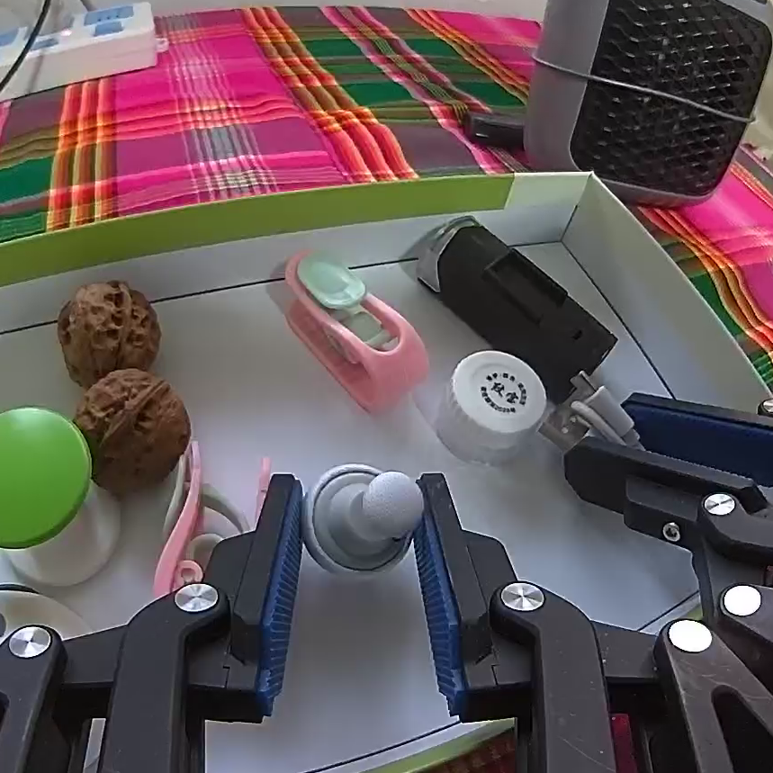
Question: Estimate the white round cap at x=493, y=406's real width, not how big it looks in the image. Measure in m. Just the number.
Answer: 0.025

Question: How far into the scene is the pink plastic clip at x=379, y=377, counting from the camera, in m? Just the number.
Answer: 0.141

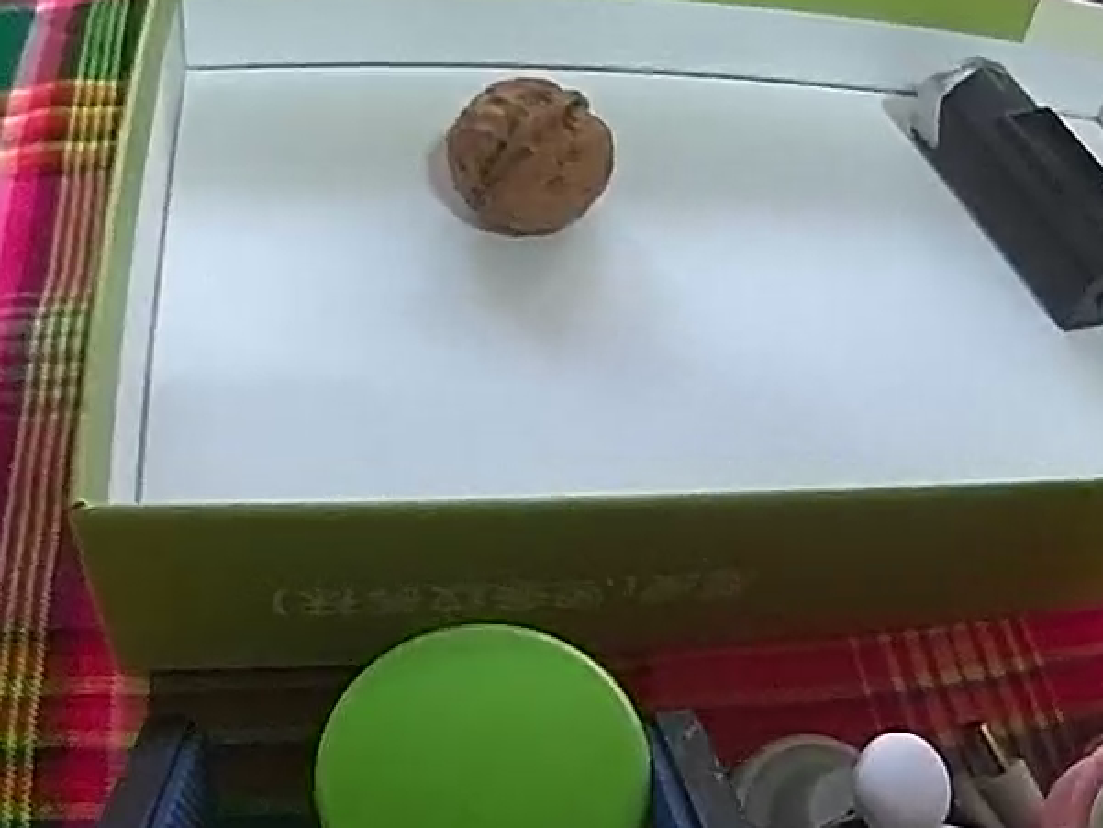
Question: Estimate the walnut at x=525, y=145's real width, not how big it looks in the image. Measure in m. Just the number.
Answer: 0.029

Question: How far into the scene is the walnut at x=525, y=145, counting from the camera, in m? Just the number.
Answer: 0.186

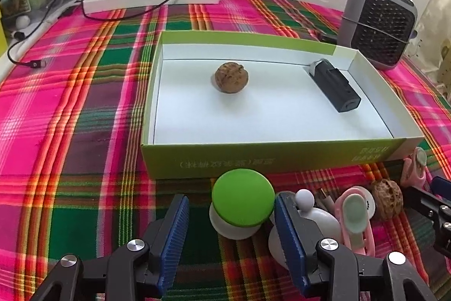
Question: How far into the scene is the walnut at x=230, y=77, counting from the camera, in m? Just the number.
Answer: 0.195

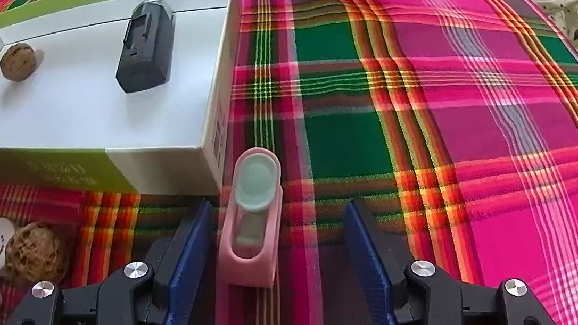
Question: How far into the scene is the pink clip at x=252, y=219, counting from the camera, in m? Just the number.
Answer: 0.105

